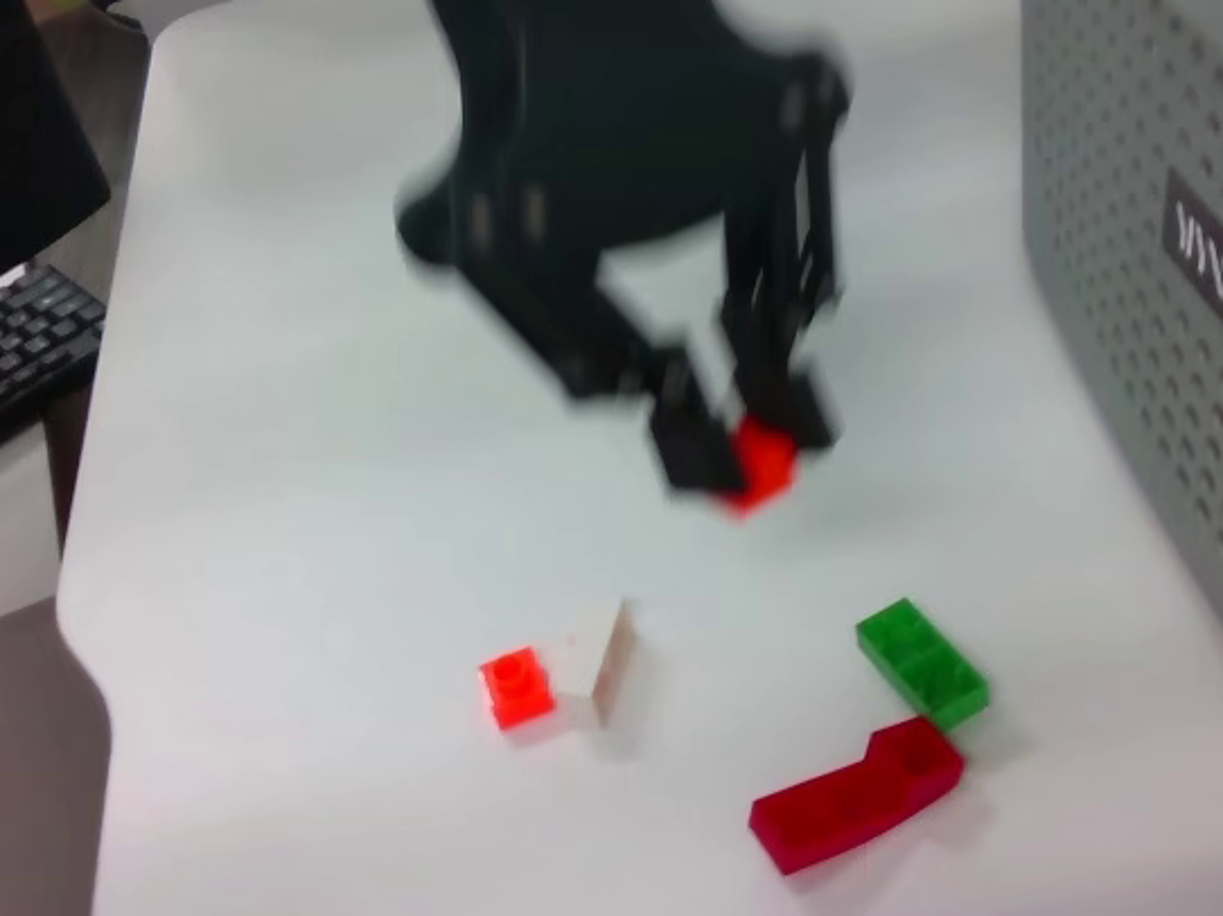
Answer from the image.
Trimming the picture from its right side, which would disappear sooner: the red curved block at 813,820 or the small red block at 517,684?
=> the red curved block
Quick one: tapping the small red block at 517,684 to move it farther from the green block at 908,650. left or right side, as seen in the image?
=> right
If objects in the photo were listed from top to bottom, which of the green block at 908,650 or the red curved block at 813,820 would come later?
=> the red curved block
